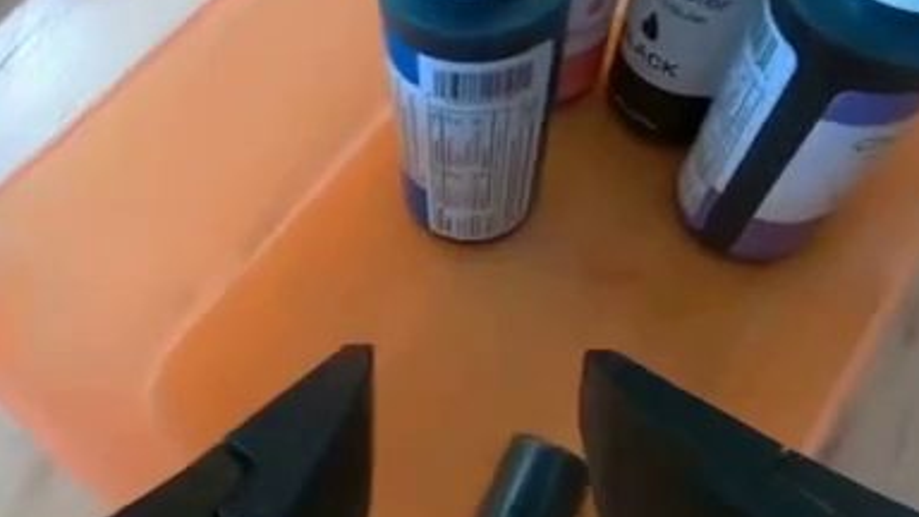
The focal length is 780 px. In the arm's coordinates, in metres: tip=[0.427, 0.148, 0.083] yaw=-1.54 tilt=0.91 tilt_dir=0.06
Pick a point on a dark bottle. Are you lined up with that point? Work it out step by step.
Dark bottle: at (881, 15)
Going straight down, the gripper lands at: (481, 508)
Gap right in the image ≈ 0.062 m
Gap up in the image ≈ 0.051 m
Image right, in the arm's axes = (cos(yaw), sin(yaw)) = (cos(-1.54), sin(-1.54)) = (0.031, -1.000)
Image up, in the arm's axes = (-sin(yaw), cos(yaw)) = (1.000, 0.031)
Move = gap right × image right + gap up × image up = 0.062 × (0.031, -1.000) + 0.051 × (1.000, 0.031) = (0.053, -0.060) m
Target = tip + move = (0.427, 0.148) + (0.053, -0.060) = (0.480, 0.088) m
Distance to move = √(0.053² + (-0.060)²) = 0.080 m
Lined up (within 0.02 m)? 0.080 ≥ 0.02, so no
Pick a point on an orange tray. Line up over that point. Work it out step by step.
Orange tray: at (202, 247)
Going straight down, the gripper lands at: (481, 508)
Gap right in the image ≈ -0.067 m
Gap up in the image ≈ 0.063 m
Image right, in the arm's axes = (cos(yaw), sin(yaw)) = (cos(-1.54), sin(-1.54)) = (0.031, -1.000)
Image up, in the arm's axes = (-sin(yaw), cos(yaw)) = (1.000, 0.031)
Move = gap right × image right + gap up × image up = -0.067 × (0.031, -1.000) + 0.063 × (1.000, 0.031) = (0.061, 0.069) m
Target = tip + move = (0.427, 0.148) + (0.061, 0.069) = (0.488, 0.217) m
Distance to move = √(0.061² + 0.069²) = 0.092 m
Already lined up (within 0.02 m)? 0.092 ≥ 0.02, so no
